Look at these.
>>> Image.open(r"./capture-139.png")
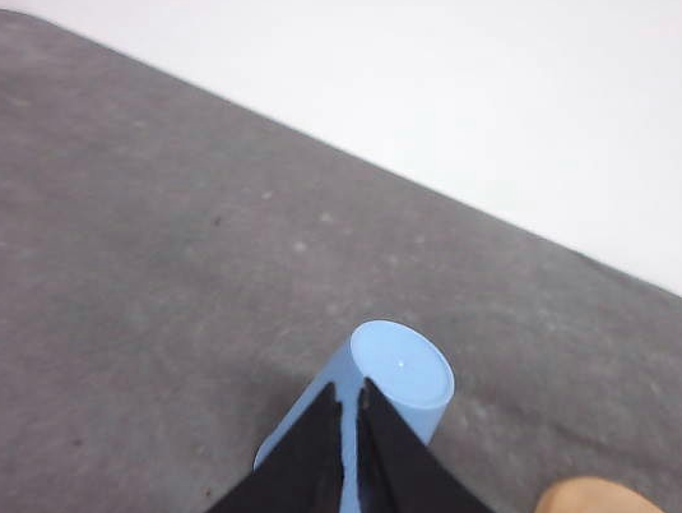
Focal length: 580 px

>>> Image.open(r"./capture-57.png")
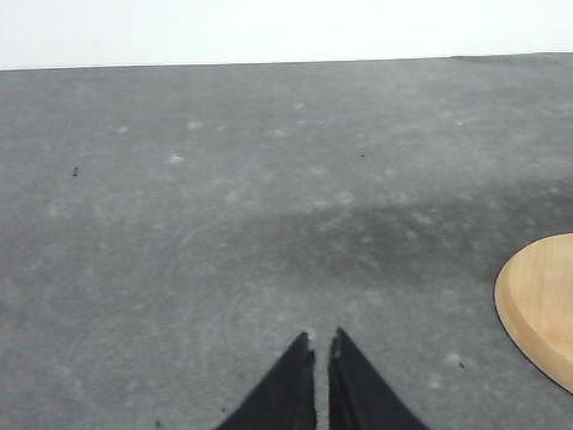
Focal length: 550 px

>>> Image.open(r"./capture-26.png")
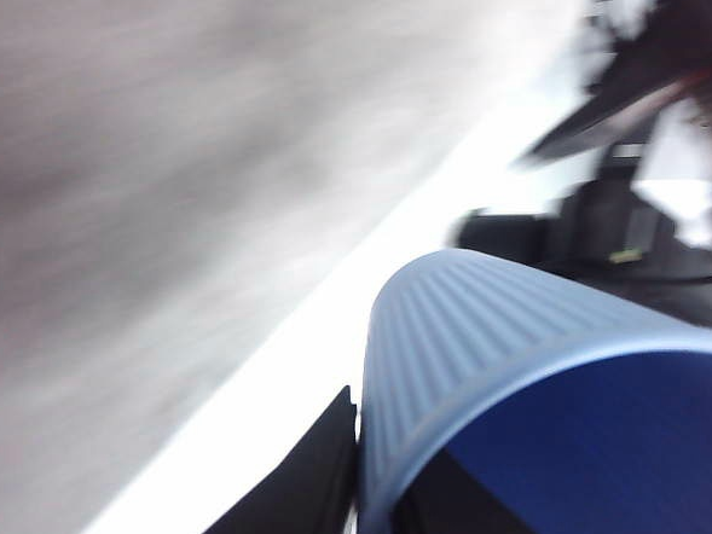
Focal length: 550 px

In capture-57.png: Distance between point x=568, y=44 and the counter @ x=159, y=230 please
27.1 in

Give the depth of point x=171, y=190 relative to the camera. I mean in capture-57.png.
17.0 in

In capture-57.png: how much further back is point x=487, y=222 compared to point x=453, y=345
4.1 in

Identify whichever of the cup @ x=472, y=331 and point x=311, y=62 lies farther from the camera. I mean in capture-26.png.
point x=311, y=62

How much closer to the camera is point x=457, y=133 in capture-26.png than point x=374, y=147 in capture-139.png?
13.1 in

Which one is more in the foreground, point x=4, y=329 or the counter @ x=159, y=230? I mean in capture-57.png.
point x=4, y=329

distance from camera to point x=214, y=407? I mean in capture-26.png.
10.0 in

